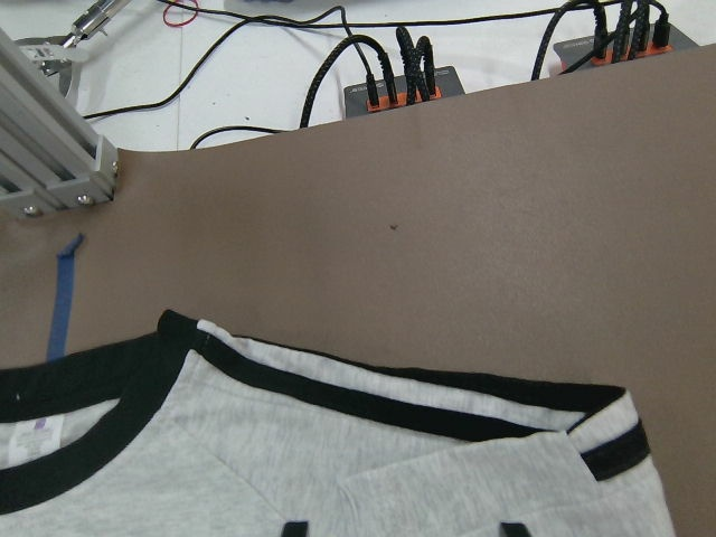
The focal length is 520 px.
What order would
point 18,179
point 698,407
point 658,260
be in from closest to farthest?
point 698,407
point 658,260
point 18,179

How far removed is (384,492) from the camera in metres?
0.217

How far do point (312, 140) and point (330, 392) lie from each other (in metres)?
0.150

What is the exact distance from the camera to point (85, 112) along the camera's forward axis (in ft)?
1.623

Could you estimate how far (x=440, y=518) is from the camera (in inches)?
8.38

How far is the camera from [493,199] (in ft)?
0.894

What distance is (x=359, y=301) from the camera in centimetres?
26.0

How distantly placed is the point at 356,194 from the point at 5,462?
0.726 ft

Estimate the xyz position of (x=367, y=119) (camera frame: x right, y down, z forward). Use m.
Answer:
(0.005, -0.088, 0.307)

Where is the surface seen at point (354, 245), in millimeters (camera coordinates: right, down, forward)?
(-3, -11, 273)

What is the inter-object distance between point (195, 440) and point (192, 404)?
17mm

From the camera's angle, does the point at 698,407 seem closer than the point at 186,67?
Yes

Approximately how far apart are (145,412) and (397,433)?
121 mm

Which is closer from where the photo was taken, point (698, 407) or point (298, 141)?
point (698, 407)

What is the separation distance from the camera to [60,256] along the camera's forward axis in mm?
296

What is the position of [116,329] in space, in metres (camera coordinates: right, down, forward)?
(-0.128, 0.033, 0.273)

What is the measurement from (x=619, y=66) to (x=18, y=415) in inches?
14.76

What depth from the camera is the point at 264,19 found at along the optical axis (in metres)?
0.512

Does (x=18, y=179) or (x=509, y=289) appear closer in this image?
(x=509, y=289)

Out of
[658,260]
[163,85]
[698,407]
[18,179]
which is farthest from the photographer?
[163,85]

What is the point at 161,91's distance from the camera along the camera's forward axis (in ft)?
1.615

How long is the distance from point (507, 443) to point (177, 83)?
1.455ft

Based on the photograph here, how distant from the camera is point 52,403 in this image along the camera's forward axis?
0.847 ft
